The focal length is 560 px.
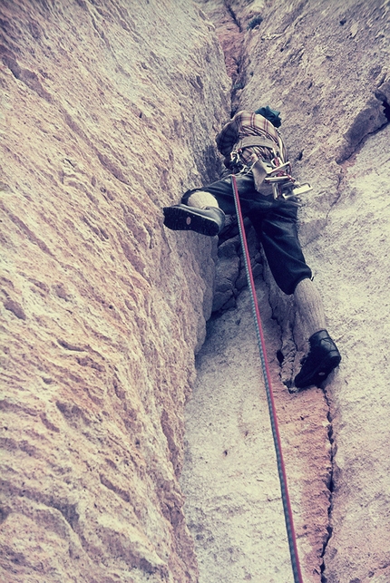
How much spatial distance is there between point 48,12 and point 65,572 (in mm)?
2860

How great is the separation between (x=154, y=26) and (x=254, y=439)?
324 cm

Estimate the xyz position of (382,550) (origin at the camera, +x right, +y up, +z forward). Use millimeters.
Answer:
(786, -1088, 2354)

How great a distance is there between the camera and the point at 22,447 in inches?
71.9

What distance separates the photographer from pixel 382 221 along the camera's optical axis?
12.2 ft

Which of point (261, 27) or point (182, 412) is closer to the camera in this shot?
point (182, 412)

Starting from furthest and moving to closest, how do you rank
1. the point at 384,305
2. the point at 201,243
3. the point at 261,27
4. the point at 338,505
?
the point at 261,27 → the point at 201,243 → the point at 384,305 → the point at 338,505

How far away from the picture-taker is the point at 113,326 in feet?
8.12

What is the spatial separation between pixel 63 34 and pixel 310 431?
2.65 m

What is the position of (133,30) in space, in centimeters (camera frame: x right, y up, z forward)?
(-44, 189, 406)

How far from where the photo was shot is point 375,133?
14.3 feet

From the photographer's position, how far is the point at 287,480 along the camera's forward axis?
2.90 m

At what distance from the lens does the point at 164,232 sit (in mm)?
3344

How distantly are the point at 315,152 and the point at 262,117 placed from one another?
0.51 metres

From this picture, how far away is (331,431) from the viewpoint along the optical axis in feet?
9.84

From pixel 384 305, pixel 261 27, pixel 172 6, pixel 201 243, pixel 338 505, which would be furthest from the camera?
pixel 261 27

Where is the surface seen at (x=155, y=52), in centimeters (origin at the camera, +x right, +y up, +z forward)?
(-30, 179, 420)

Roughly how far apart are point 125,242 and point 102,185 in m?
0.33

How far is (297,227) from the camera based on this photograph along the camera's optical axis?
163 inches

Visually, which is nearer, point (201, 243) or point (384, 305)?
point (384, 305)

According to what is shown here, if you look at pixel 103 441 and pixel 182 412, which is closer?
pixel 103 441

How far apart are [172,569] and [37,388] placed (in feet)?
3.16

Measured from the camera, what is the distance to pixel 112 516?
2002 millimetres
